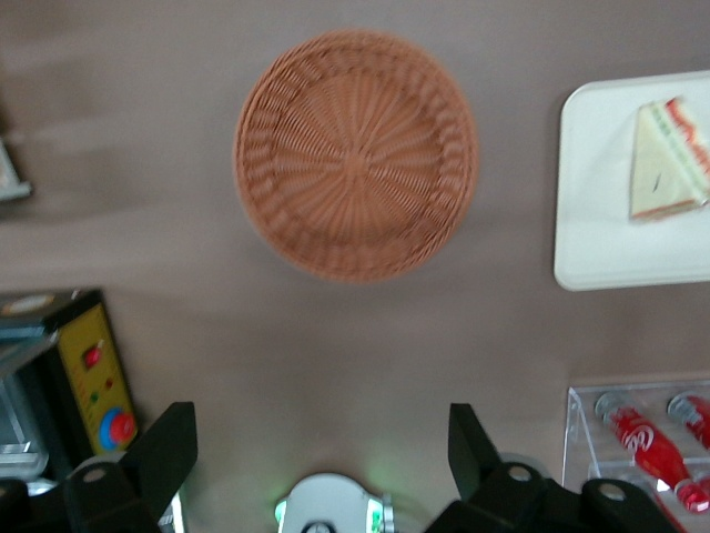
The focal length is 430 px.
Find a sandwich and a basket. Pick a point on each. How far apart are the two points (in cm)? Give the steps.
Sandwich: at (666, 161), depth: about 54.6 cm
Basket: at (355, 157), depth: about 55.4 cm
Difference across the image: about 39.7 cm
Depth difference = 55.4 - 54.6 = 0.8 cm
Straight-line distance = sqrt(difference across the image^2 + depth difference^2) = sqrt(39.7^2 + 0.8^2) = 39.7 cm
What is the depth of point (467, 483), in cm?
12.2
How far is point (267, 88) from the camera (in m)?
0.494
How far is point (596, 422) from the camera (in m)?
0.670
